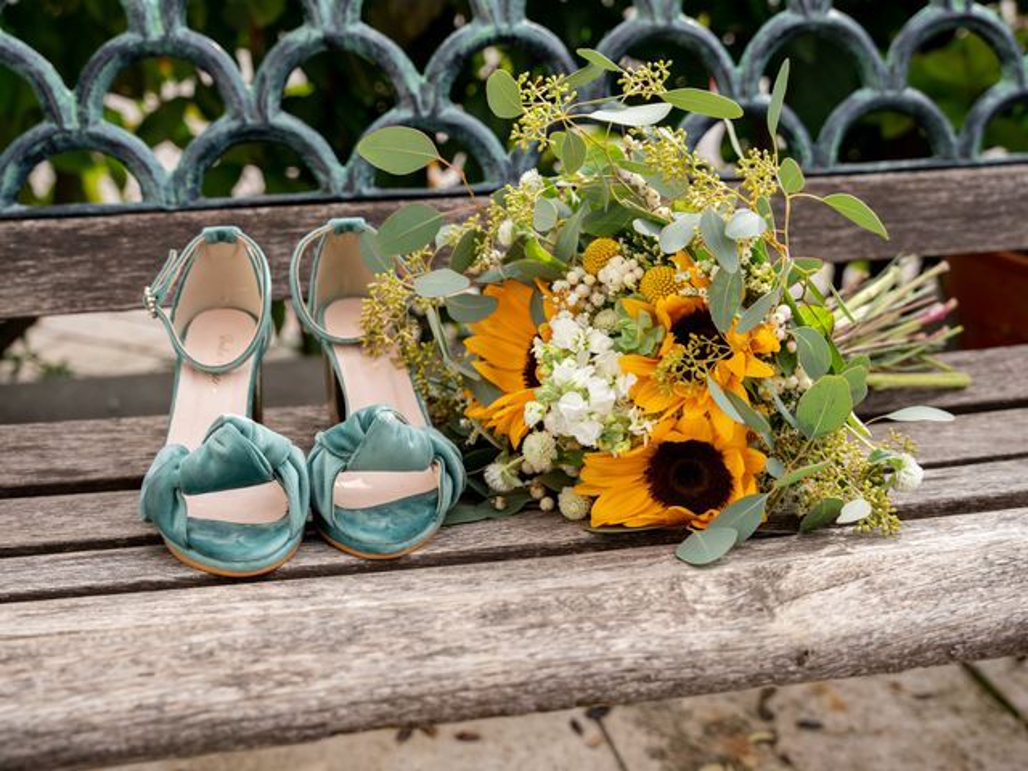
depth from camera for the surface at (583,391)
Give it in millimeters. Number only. 1076
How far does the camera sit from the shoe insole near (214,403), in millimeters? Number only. 1228
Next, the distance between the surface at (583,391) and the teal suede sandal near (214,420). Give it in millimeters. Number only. 286
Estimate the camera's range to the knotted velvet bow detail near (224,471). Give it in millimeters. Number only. 1060
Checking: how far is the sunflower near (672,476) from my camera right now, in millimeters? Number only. 1101
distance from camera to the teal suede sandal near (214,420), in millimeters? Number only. 1210
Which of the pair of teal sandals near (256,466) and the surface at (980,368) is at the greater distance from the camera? surface at (980,368)
